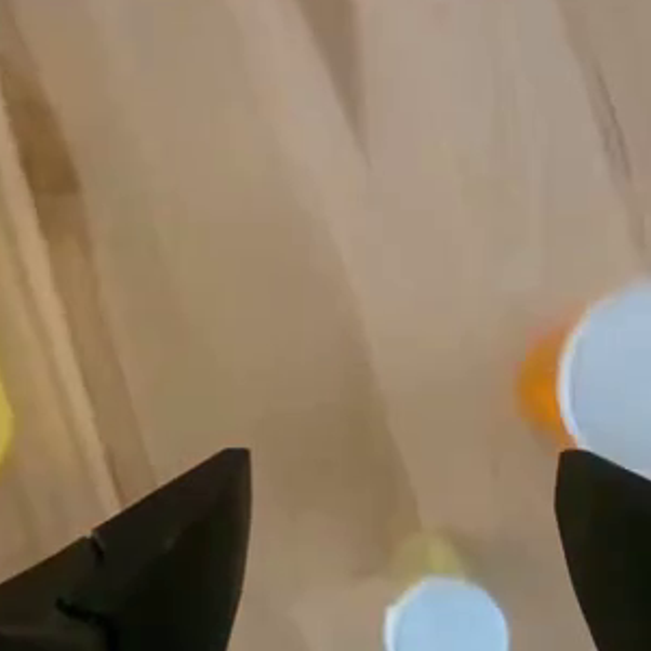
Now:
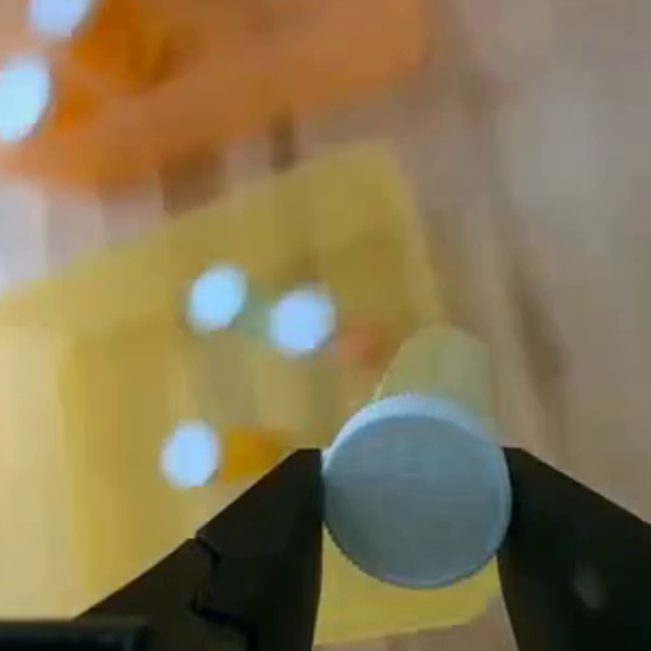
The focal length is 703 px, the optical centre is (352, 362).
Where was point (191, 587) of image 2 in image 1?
on the gripper
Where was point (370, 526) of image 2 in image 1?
moved
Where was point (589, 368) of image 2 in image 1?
[102, 189]
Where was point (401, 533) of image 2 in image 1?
moved
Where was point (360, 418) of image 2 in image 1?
moved
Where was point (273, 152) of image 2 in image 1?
out of view
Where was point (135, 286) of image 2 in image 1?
out of view
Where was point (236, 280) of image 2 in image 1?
out of view
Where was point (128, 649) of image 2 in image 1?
on the gripper
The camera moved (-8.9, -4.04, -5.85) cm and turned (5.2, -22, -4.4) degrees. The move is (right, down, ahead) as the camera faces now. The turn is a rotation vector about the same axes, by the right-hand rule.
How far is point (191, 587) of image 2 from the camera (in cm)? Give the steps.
Match in image 1: it moves with the camera, so can't triangulate
Estimated depth ~ 6.3 cm
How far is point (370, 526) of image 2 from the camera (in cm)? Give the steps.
Match in image 1: it moved, so can't triangulate
Estimated depth ~ 9.5 cm
